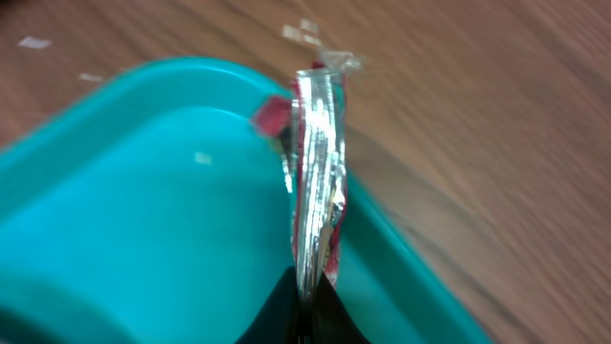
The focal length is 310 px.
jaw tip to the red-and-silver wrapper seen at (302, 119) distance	5 cm
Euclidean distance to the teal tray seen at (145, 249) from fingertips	7 cm
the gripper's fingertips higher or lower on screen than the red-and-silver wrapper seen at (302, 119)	lower
